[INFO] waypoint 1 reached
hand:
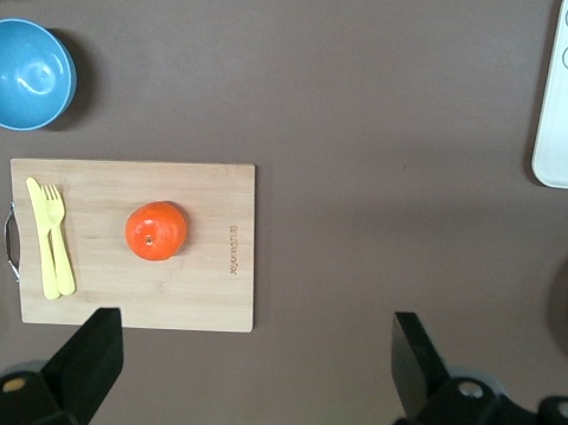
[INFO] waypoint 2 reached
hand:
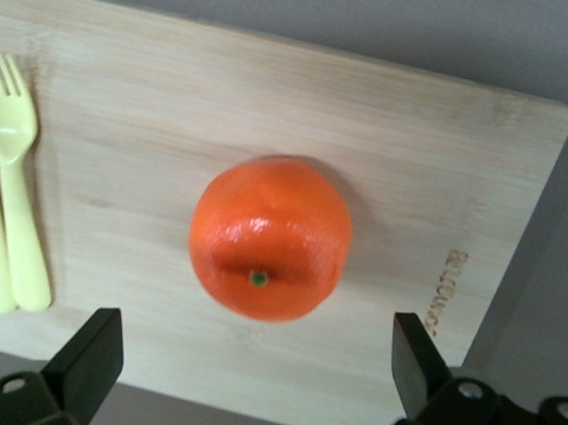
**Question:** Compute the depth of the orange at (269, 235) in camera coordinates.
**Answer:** ~7.4 in

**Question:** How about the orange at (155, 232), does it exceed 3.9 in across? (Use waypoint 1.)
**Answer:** No

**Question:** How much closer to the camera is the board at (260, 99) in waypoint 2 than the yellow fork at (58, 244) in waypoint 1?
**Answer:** 15.9 in

